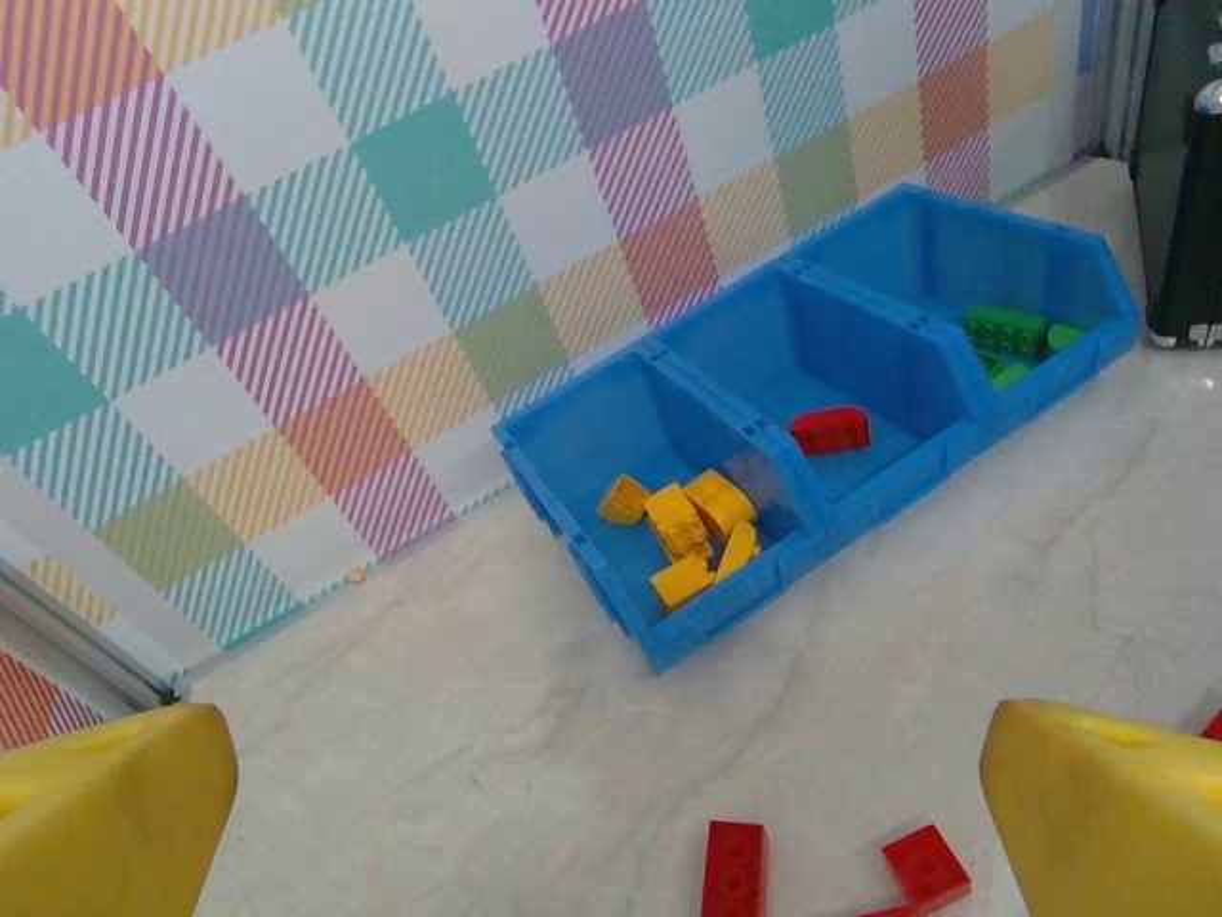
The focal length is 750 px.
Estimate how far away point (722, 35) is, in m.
0.639
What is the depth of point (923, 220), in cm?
70.0
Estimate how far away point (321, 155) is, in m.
0.560
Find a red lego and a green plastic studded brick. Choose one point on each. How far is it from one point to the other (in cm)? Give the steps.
Red lego: pixel (736, 860), depth ~ 41.6 cm
Green plastic studded brick: pixel (995, 329), depth ~ 64.4 cm
Offset in the image plane ~ 42.9 cm
Depth offset = 64.4 - 41.6 = 22.8 cm
Total distance = sqrt(offset in the image plane**2 + depth offset**2) = sqrt(42.9**2 + 22.8**2) = 48.6 cm
